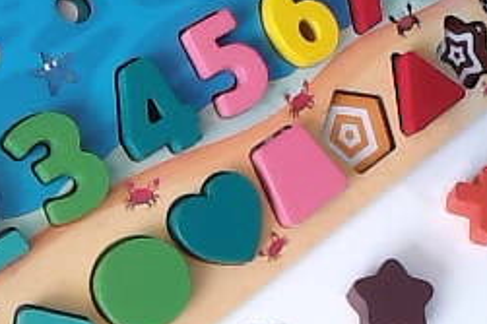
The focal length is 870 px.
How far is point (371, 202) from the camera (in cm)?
37.1
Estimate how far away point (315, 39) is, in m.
0.361
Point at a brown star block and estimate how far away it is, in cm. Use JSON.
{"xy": [387, 299], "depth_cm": 34.8}
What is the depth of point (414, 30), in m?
0.392
